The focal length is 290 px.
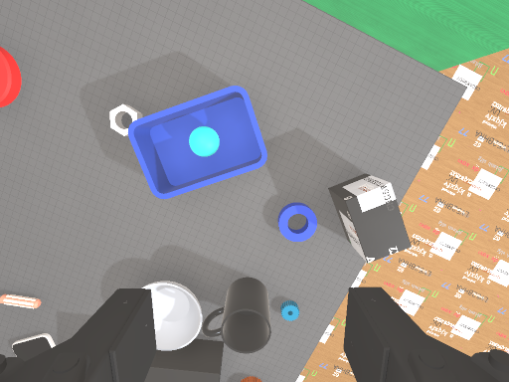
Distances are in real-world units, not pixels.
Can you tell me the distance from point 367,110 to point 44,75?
1.554ft

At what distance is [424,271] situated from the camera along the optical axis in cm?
147.1

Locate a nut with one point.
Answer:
(118, 116)

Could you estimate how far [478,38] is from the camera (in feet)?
1.302

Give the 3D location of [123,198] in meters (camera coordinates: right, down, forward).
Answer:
(-0.206, 0.012, 0.451)

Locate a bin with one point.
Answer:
(174, 151)

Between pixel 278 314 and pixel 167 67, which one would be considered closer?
pixel 167 67

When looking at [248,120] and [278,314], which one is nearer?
[248,120]

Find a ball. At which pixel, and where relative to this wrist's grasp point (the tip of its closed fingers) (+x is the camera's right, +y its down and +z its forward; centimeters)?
[204,141], offset (-6.7, -10.8, 29.5)

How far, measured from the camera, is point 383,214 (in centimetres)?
36.7

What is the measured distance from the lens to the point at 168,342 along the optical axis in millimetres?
472

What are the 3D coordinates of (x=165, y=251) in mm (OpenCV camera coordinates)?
(-145, 98, 469)

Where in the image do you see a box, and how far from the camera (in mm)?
(370, 217), 368 mm

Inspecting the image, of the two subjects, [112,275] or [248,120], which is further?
[112,275]

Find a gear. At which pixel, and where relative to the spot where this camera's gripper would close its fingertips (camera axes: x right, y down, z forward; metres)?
[289,310], offset (0.060, 0.156, 0.381)

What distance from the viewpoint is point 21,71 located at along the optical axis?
0.414 metres

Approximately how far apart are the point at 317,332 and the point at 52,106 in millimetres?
555

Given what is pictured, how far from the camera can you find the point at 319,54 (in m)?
0.409

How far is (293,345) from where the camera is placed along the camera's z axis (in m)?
0.503

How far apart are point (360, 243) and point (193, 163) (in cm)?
26.4

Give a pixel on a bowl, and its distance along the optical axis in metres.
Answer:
[174,314], 0.487 metres

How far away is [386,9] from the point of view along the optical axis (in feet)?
1.405

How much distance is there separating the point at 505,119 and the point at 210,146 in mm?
1550
